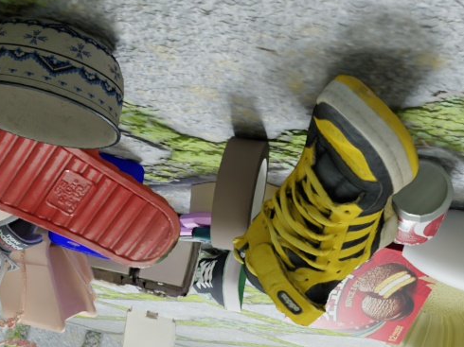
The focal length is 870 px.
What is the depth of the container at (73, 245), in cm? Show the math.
Edges: (120, 156), (74, 251)
Actual span across the view ≈ 10.9 cm
Apparent span = √((120 - 74)² + (251 - 156)²) = 106 px
Distance = focal length × actual span / apparent span = 870 × 10.9 / 106 = 89.5 cm
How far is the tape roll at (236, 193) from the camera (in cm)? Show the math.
Edges: (246, 138), (230, 249)
Actual span across the view ≈ 9.3 cm
Apparent span = √((246 - 230)² + (249 - 138)²) = 112 px
Distance = focal length × actual span / apparent span = 870 × 9.3 / 112 = 72.2 cm
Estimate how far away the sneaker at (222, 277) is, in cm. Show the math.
Edges: (230, 249), (230, 311)
Actual span across the view ≈ 8.4 cm
Apparent span = 311 - 249 = 62 px
Distance = focal length × actual span / apparent span = 870 × 8.4 / 62 = 117.9 cm
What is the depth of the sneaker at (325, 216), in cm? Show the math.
Edges: (390, 109), (276, 306)
Actual span across the view ≈ 16.2 cm
Apparent span = √((390 - 276)² + (306 - 109)²) = 228 px
Distance = focal length × actual span / apparent span = 870 × 16.2 / 228 = 61.8 cm
